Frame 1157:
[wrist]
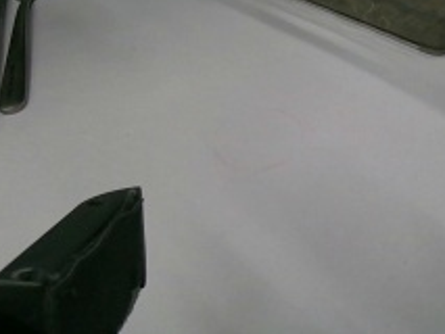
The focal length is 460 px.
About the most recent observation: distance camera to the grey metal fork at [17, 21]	30.7 cm
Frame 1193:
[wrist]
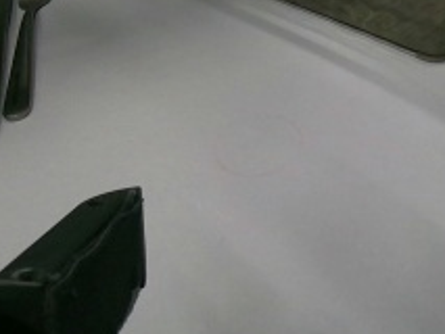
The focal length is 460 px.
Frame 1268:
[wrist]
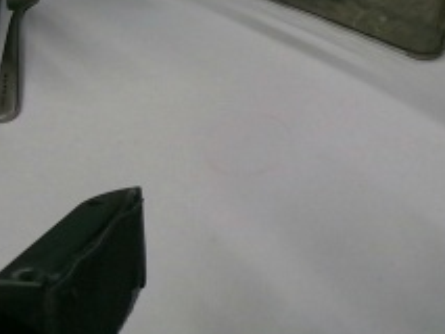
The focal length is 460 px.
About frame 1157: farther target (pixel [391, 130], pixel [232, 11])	Pixel [232, 11]
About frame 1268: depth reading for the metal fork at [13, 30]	31.1 cm
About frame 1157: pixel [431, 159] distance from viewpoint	16.9 cm
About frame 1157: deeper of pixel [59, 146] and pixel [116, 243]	Pixel [59, 146]
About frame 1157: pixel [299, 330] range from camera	13.4 cm
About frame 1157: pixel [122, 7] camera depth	30.6 cm
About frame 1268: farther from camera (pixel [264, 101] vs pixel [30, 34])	Pixel [30, 34]
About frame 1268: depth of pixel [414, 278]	13.9 cm
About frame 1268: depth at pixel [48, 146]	22.3 cm
